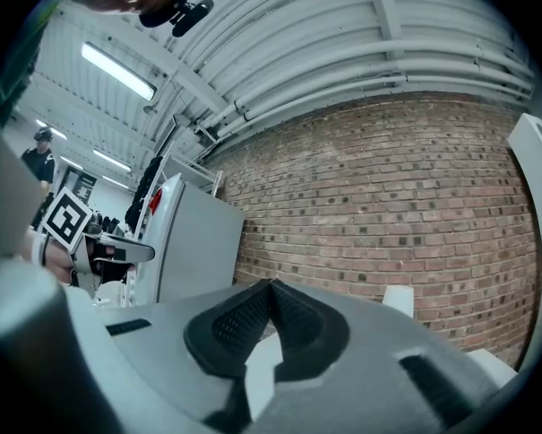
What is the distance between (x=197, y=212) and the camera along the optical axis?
0.70 meters

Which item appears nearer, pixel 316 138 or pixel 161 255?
pixel 161 255

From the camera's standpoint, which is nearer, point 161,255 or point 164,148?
point 161,255

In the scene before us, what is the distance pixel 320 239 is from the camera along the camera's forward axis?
2.397 ft

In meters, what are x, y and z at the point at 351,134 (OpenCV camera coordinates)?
(0.575, -0.586, 0.792)

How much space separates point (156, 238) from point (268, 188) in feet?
2.68

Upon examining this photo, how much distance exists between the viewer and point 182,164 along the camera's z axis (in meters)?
1.10

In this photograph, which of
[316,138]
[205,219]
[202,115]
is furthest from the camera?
[202,115]

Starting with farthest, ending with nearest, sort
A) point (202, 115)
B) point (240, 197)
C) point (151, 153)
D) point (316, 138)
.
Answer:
point (151, 153) → point (202, 115) → point (240, 197) → point (316, 138)

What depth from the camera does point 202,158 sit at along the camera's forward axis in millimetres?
2049

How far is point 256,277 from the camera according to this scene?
87.8cm

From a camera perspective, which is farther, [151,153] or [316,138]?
[151,153]

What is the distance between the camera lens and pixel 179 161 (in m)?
1.07

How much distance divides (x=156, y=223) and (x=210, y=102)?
1.49 m

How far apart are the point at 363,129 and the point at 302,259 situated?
3.212 ft

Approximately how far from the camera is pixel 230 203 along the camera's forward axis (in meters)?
1.28

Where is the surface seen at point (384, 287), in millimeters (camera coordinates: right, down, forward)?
(528, 330, 483)

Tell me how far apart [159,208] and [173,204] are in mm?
154

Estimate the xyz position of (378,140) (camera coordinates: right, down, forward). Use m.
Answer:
(0.699, -0.493, 0.673)

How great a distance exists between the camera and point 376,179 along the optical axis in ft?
2.09

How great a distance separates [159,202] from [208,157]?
170.7cm

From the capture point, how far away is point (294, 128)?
1125mm

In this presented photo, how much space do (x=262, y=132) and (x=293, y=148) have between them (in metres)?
0.60
